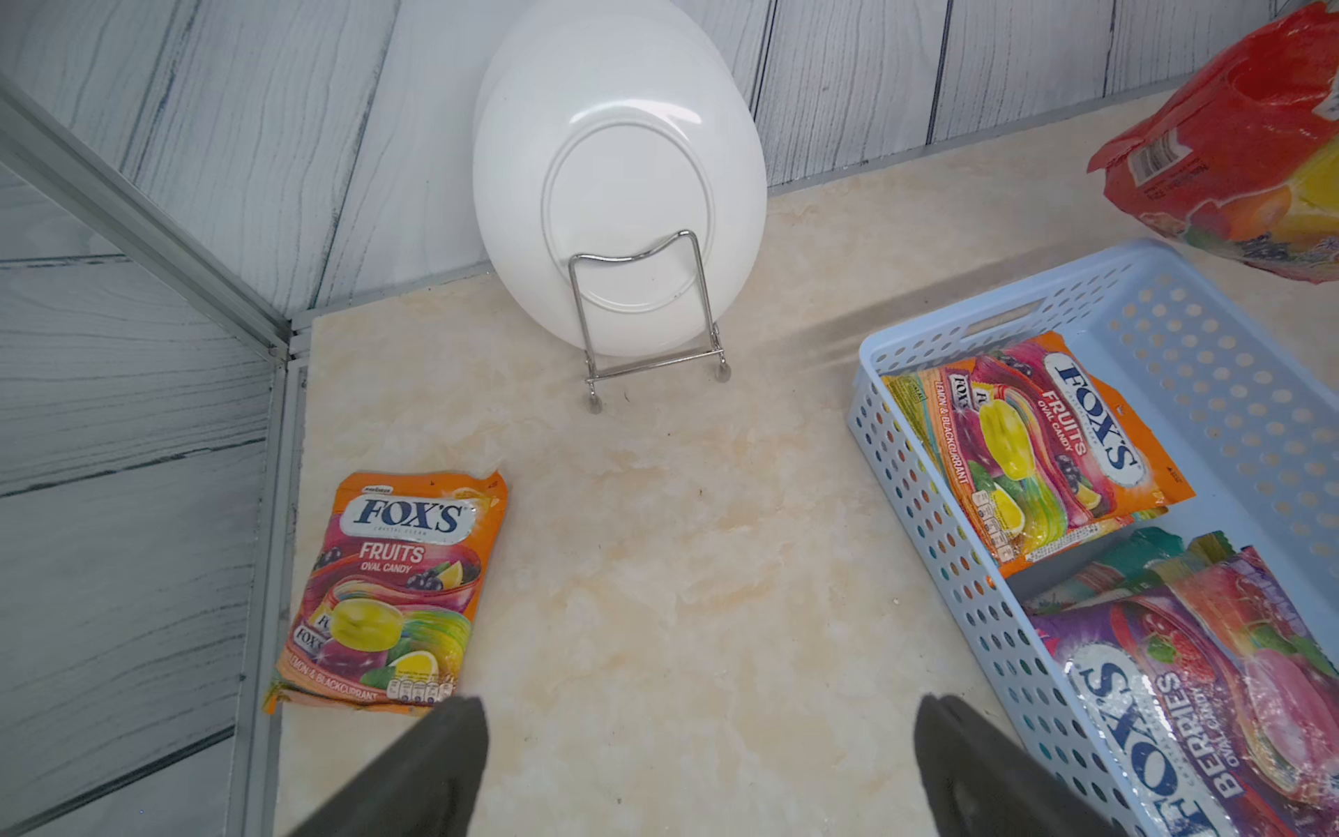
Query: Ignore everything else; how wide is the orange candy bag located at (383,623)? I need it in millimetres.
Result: 118
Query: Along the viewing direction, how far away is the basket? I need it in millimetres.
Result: 322
